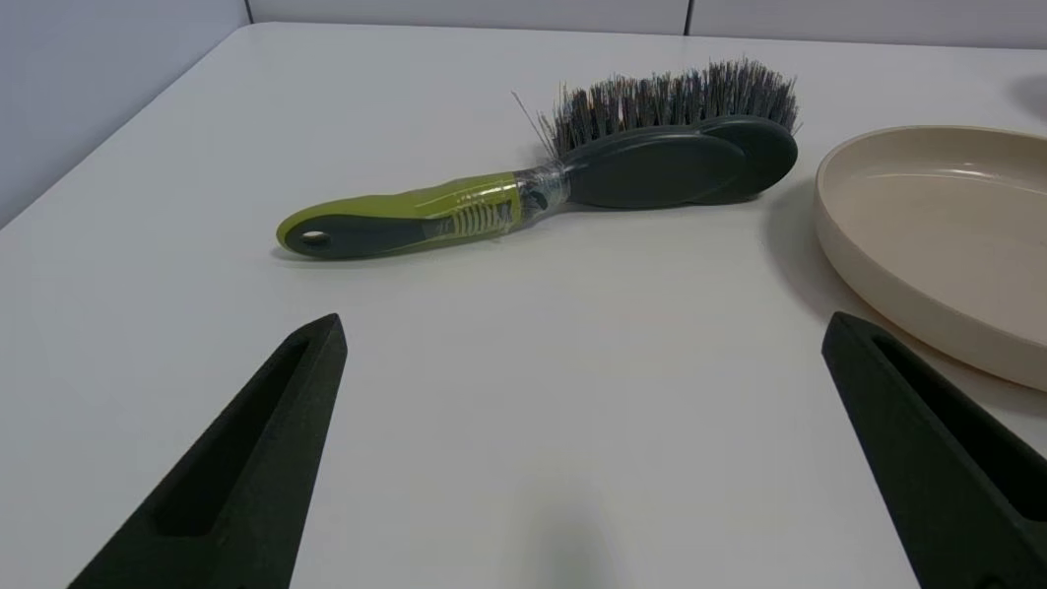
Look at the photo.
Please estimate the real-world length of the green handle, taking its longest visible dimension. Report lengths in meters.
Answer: 0.116 meters
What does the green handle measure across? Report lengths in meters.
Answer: 0.025 meters
